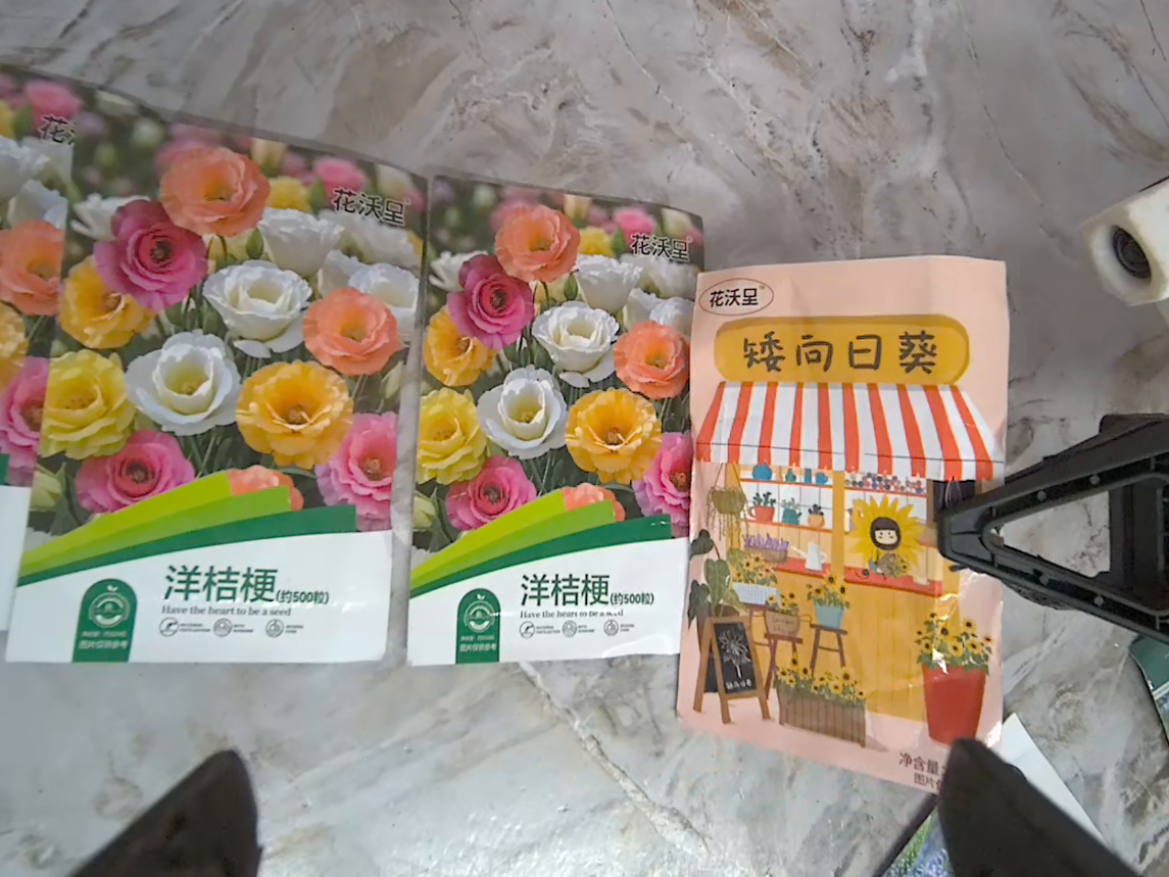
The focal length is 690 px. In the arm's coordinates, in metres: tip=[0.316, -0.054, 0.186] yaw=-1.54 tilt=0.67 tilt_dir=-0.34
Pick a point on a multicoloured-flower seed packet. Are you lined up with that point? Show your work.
Multicoloured-flower seed packet: at (554, 449)
Where the gripper would land, going straight down: (474, 605)
Offset right in the image ≈ 0.030 m
Offset up in the image ≈ 0.055 m
Image right, in the arm's axes = (cos(yaw), sin(yaw)) = (cos(-1.54), sin(-1.54)) = (0.031, -1.000)
Image up, in the arm's axes = (-sin(yaw), cos(yaw)) = (1.000, 0.031)
Move = offset right * image right + offset up * image up = 0.030 * (0.031, -1.000) + 0.055 * (1.000, 0.031) = (0.056, -0.028) m
Goal = tip + move = (0.316, -0.054) + (0.056, -0.028) = (0.372, -0.082) m
Distance to move = sqrt(0.056^2 + (-0.028)^2) = 0.063 m
Lined up (within 0.02 m)? 0.063 >= 0.02, so no
